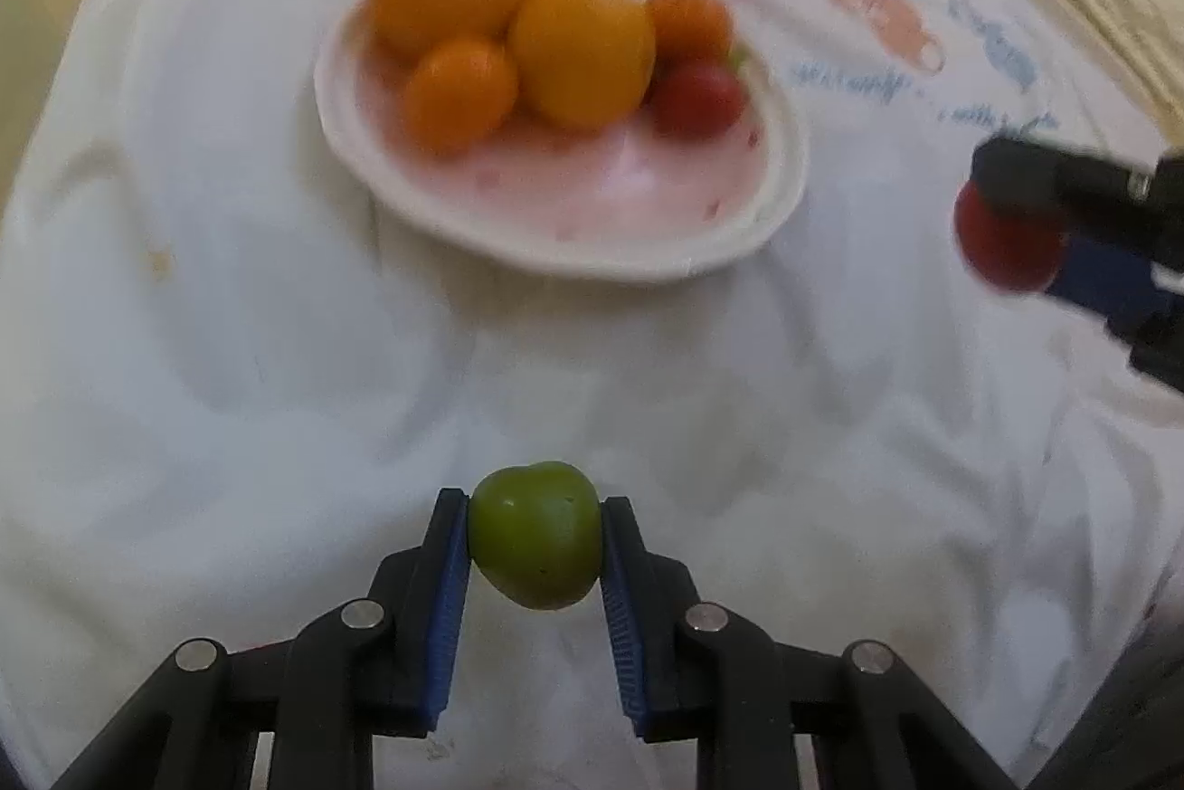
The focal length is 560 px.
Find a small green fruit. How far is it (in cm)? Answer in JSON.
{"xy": [535, 542], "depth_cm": 10.7}
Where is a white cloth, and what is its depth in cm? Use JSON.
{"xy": [229, 391], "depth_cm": 14.9}
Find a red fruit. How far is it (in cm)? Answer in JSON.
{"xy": [696, 101], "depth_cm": 20.2}
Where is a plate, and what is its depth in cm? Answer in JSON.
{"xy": [626, 204], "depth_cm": 20.3}
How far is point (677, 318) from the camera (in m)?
0.185
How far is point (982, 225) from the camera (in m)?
0.087
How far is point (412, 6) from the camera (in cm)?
16.8
